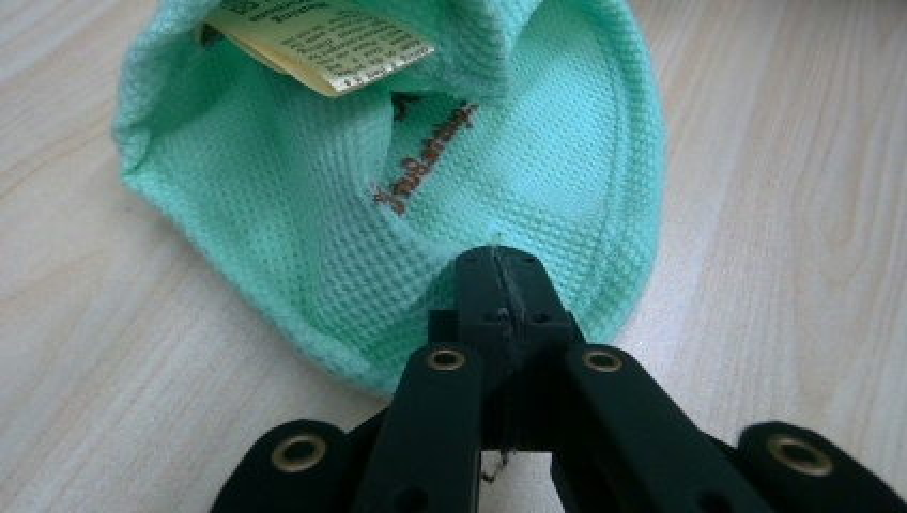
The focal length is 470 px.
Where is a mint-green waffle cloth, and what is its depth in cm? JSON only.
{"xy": [262, 161], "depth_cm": 9.9}
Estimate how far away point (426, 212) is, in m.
0.10
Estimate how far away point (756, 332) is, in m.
0.12
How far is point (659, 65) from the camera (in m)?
0.16
